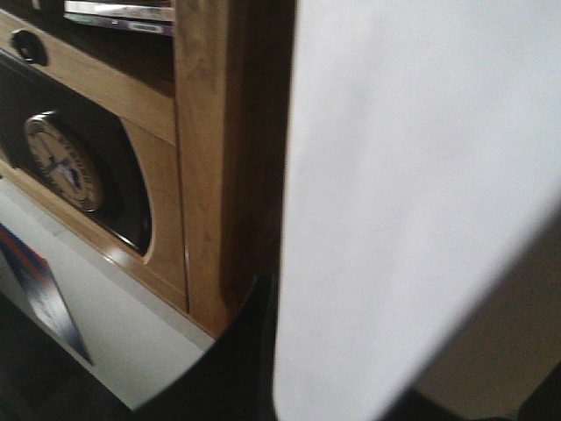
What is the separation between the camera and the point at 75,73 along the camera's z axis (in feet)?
2.034

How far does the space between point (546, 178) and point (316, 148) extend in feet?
0.090

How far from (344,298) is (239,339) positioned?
0.096 feet

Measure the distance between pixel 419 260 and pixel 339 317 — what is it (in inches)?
1.60

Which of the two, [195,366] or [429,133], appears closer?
[429,133]

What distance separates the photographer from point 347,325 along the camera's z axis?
9.4 centimetres

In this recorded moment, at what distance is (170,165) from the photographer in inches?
24.46

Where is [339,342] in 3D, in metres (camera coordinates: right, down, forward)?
(0.012, 0.032, 0.095)

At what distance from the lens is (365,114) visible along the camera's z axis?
2.16 inches

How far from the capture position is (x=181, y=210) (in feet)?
2.210

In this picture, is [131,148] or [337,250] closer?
[337,250]

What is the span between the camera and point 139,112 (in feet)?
1.923

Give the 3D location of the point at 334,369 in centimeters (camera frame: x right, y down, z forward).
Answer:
(0.8, 2.9, 7.2)

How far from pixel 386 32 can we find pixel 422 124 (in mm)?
13

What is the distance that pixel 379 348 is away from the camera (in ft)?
0.224

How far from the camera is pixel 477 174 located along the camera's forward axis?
0.161 ft

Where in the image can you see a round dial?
(62, 167)

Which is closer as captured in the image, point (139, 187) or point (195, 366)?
point (195, 366)
